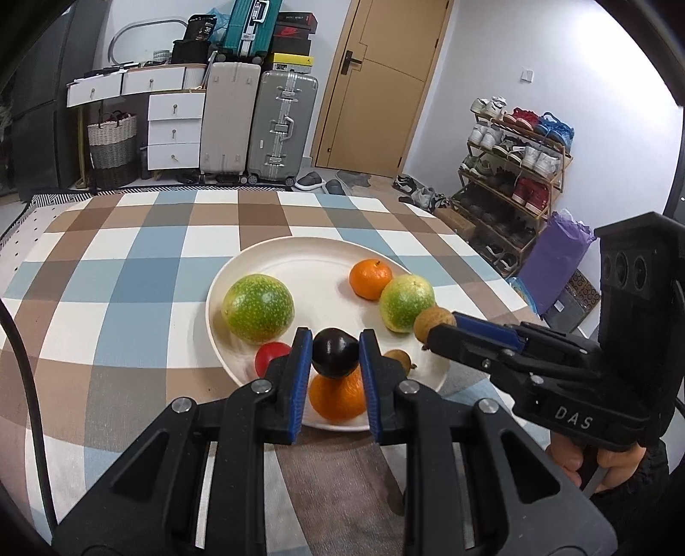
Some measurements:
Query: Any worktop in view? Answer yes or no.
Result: Yes
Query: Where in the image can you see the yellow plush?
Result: I can't find the yellow plush in this picture.
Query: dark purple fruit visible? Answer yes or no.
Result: Yes
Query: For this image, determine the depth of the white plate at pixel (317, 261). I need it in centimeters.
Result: 31.3 cm
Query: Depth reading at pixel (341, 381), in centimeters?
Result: 15.5 cm
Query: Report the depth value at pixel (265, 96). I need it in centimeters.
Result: 136.9 cm
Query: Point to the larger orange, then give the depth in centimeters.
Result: (337, 398), 15.2 cm
